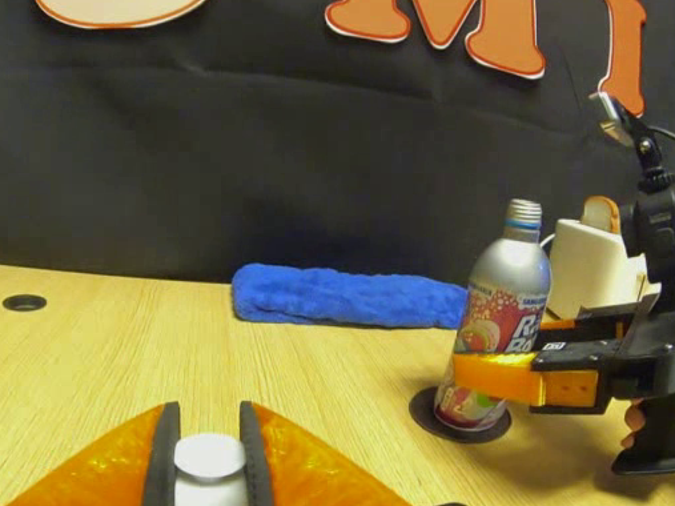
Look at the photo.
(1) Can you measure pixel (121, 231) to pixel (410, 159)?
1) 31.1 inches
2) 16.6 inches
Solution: 2) 16.6 inches
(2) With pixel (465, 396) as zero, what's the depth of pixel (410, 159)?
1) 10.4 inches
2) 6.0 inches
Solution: 1) 10.4 inches
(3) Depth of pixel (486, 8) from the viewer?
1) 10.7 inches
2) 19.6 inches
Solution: 2) 19.6 inches
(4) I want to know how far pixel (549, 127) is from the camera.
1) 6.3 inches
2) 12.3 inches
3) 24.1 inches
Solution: 3) 24.1 inches
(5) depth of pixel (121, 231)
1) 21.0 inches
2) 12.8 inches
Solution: 1) 21.0 inches
